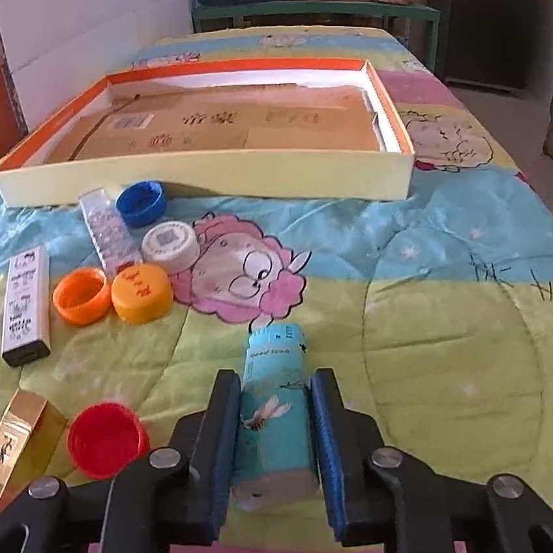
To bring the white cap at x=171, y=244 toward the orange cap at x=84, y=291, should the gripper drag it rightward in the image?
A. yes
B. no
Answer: B.
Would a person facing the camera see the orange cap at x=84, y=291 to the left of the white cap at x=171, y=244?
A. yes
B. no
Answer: B.
